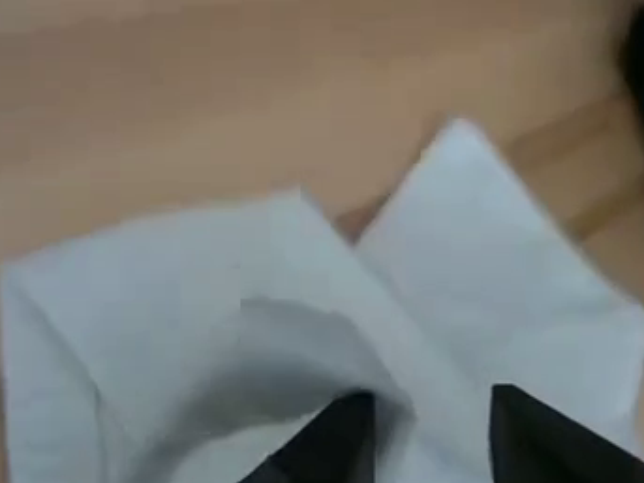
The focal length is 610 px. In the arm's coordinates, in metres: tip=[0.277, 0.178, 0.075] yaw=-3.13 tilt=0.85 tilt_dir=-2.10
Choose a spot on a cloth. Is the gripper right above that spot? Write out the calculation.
Cloth: at (194, 365)
Where the gripper would land: (258, 462)
Error right in the picture ≈ -0.022 m
Error up in the picture ≈ 0.026 m
Picture right, in the arm's axes = (cos(yaw), sin(yaw)) = (cos(-3.13), sin(-3.13)) = (-1.000, -0.012)
Picture up, in the arm's axes = (-sin(yaw), cos(yaw)) = (0.012, -1.000)
Move = error right × picture right + error up × picture up = -0.022 × (-1.000, -0.012) + 0.026 × (0.012, -1.000) = (0.022, -0.026) m
Target = tip + move = (0.277, 0.178) + (0.022, -0.026) = (0.299, 0.152) m
Length of the move = √(0.022² + (-0.026)²) = 0.034 m
Lined up (within 0.02 m)? 0.034 ≥ 0.02, so no
